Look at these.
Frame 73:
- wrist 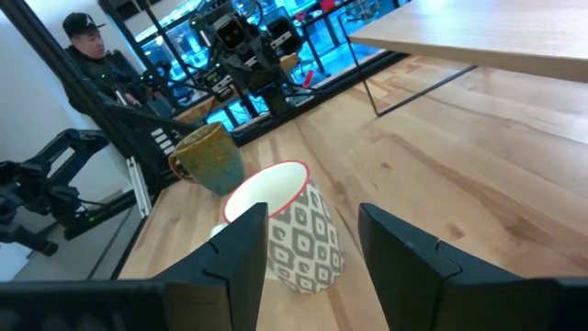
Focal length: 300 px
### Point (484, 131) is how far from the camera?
about 363 mm

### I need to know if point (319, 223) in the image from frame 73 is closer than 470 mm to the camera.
yes

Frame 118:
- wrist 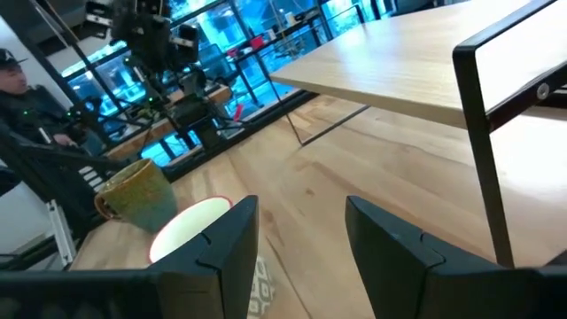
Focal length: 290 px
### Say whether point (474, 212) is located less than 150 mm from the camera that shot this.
no

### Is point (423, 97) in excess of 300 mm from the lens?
no

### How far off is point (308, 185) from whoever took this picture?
about 434 mm

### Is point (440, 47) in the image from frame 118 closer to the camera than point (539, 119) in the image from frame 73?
yes

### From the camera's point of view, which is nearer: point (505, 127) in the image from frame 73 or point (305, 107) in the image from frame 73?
point (505, 127) in the image from frame 73

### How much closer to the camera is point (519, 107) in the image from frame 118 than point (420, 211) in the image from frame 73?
168 mm

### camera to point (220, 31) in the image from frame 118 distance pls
about 3942 mm

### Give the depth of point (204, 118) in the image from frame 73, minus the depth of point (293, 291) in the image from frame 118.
1489 mm

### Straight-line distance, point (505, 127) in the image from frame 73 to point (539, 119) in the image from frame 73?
about 32 mm

